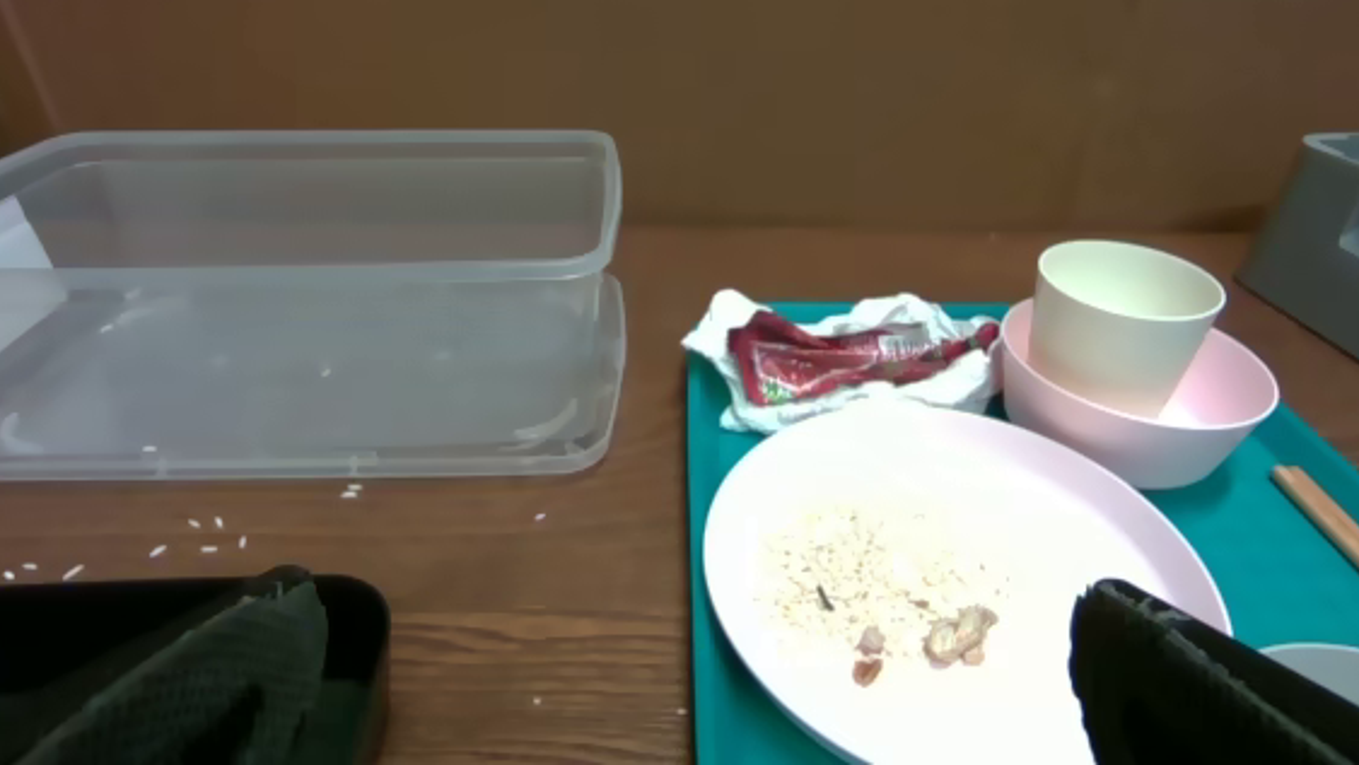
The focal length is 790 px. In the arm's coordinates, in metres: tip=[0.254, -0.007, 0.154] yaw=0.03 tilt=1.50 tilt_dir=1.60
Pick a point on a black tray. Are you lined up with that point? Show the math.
Black tray: at (15, 635)
Where the gripper would land, going straight down: below the picture
Gap right in the picture ≈ -0.219 m
Gap up in the picture ≈ 0.105 m
Picture right, in the arm's axes = (cos(yaw), sin(yaw)) = (cos(0.03), sin(0.03)) = (1.000, 0.030)
Picture up, in the arm's axes = (-sin(yaw), cos(yaw)) = (-0.030, 1.000)
Move = gap right × picture right + gap up × picture up = -0.219 × (1.000, 0.030) + 0.105 × (-0.030, 1.000) = (-0.222, 0.098) m
Target = tip + move = (0.254, -0.007) + (-0.222, 0.098) = (0.032, 0.091) m
Distance to move = √((-0.222)² + 0.098²) = 0.243 m
Lined up (within 0.02 m)? 0.243 ≥ 0.02, so no
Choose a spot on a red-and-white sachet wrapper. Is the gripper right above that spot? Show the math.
Red-and-white sachet wrapper: at (896, 346)
Where the gripper would land, going straight down: below the picture
Gap right in the picture ≈ 0.103 m
Gap up in the picture ≈ 0.278 m
Picture right, in the arm's axes = (cos(yaw), sin(yaw)) = (cos(0.03), sin(0.03)) = (1.000, 0.030)
Picture up, in the arm's axes = (-sin(yaw), cos(yaw)) = (-0.030, 1.000)
Move = gap right × picture right + gap up × picture up = 0.103 × (1.000, 0.030) + 0.278 × (-0.030, 1.000) = (0.095, 0.281) m
Target = tip + move = (0.254, -0.007) + (0.095, 0.281) = (0.349, 0.274) m
Distance to move = √(0.095² + 0.281²) = 0.297 m
Lined up (within 0.02 m)? 0.297 ≥ 0.02, so no
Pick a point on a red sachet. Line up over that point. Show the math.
Red sachet: at (800, 365)
Where the gripper would land, going straight down: below the picture
Gap right in the picture ≈ 0.053 m
Gap up in the picture ≈ 0.261 m
Picture right, in the arm's axes = (cos(yaw), sin(yaw)) = (cos(0.03), sin(0.03)) = (1.000, 0.030)
Picture up, in the arm's axes = (-sin(yaw), cos(yaw)) = (-0.030, 1.000)
Move = gap right × picture right + gap up × picture up = 0.053 × (1.000, 0.030) + 0.261 × (-0.030, 1.000) = (0.045, 0.263) m
Target = tip + move = (0.254, -0.007) + (0.045, 0.263) = (0.299, 0.256) m
Distance to move = √(0.045² + 0.263²) = 0.267 m
Lined up to begin with (within 0.02 m)? 0.267 ≥ 0.02, so no
